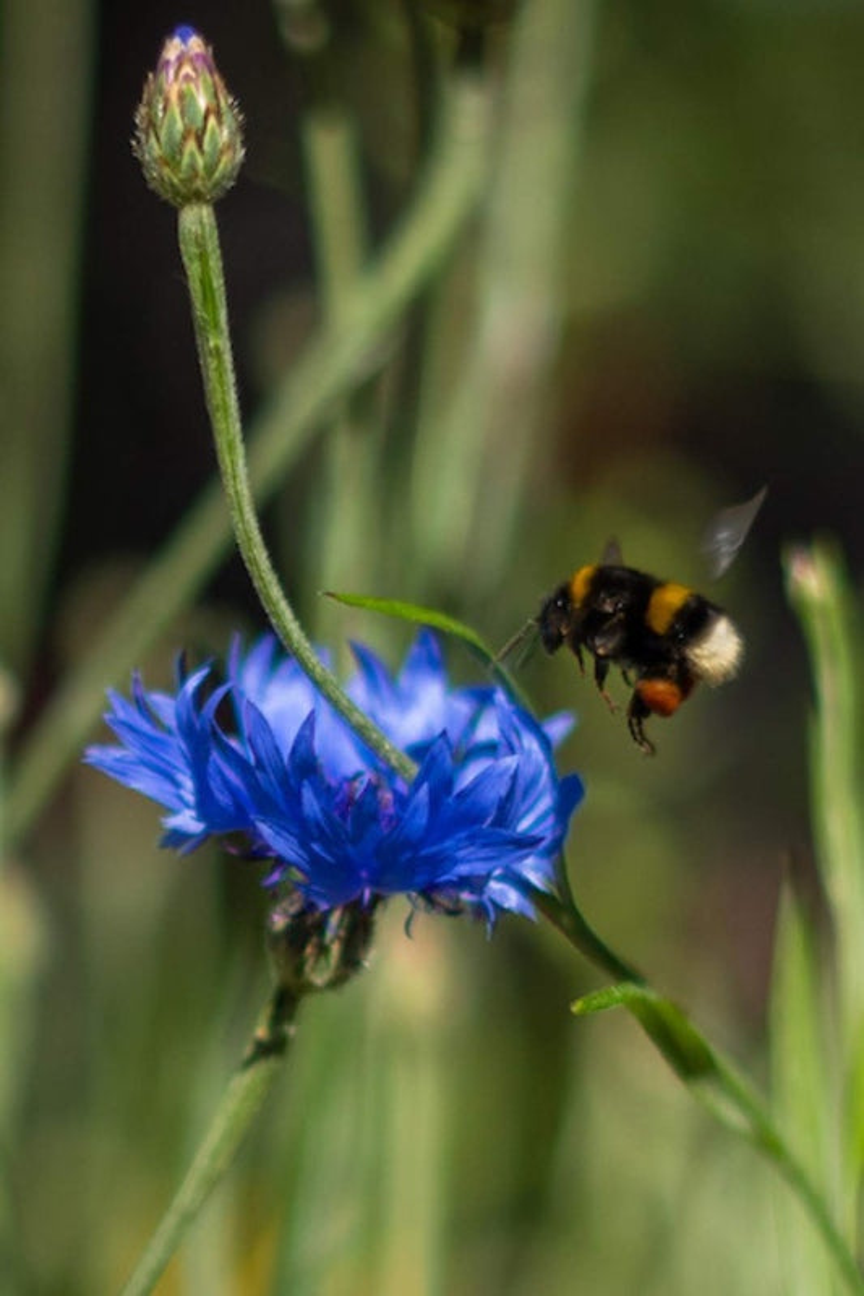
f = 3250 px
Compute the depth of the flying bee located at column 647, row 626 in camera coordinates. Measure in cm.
30.6cm
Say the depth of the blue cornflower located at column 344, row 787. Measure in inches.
10.6in
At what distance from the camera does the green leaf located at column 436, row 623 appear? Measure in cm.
24.0cm
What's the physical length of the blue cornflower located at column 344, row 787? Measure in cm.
3.8cm
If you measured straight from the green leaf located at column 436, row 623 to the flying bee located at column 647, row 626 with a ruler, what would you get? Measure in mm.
69mm
